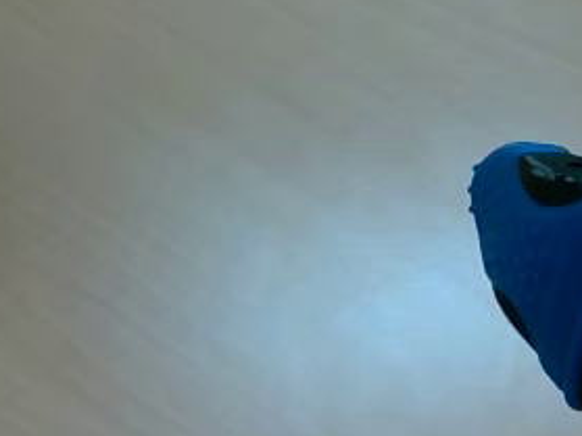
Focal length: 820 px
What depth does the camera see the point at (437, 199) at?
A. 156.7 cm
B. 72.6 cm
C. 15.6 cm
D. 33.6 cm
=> D
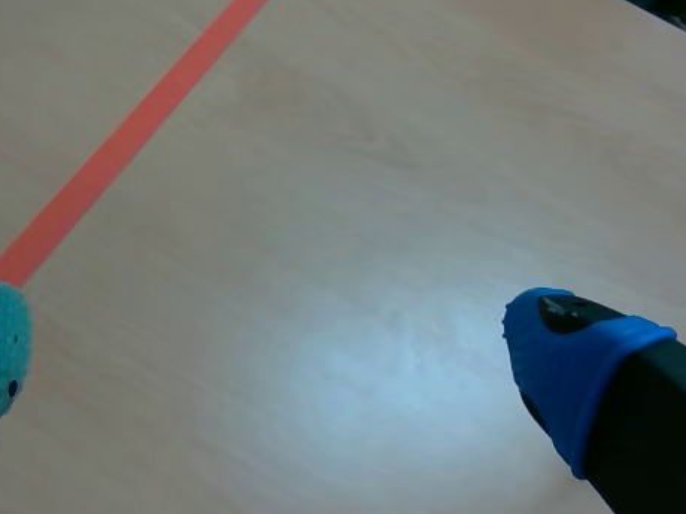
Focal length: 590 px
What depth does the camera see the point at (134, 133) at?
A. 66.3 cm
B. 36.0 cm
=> B
